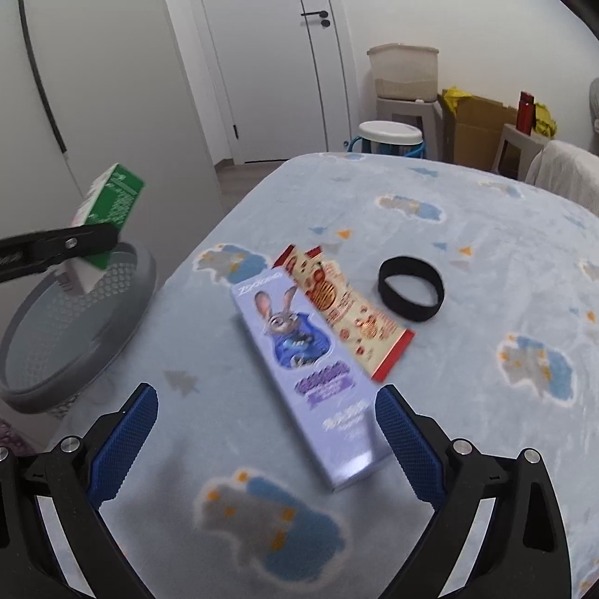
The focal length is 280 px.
Is the purple Zootopia toothpaste box at (329,396) more than 9 cm in width? Write 1 for yes and 0 for no.
0
Relative to the cream-and-red snack wrapper at (375,340), how far left/right, up/down and forward/back is the purple Zootopia toothpaste box at (329,396), using the camera's directions? Report lengths in cm. Use signs: + is left and up and forward.
(4.0, -2.4, -4.0)
